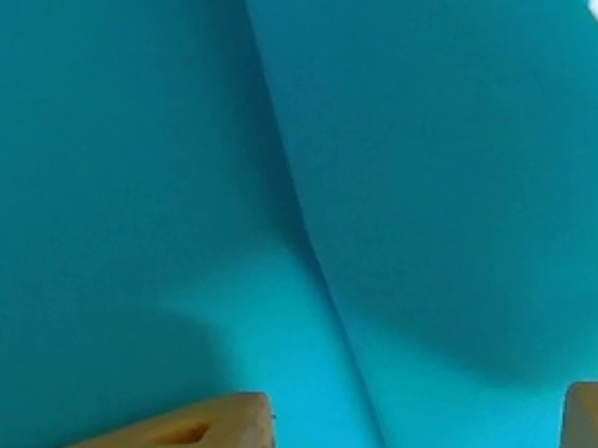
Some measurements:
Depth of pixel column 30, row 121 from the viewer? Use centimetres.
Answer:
7.8 centimetres.
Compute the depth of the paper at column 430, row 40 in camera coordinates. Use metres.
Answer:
0.094 metres.
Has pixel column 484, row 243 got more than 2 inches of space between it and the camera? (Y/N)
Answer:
Y.
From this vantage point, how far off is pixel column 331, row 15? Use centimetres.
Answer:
9.0 centimetres.
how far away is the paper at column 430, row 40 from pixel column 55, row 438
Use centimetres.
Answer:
5.9 centimetres.
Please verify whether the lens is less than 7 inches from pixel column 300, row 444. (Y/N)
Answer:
Y.
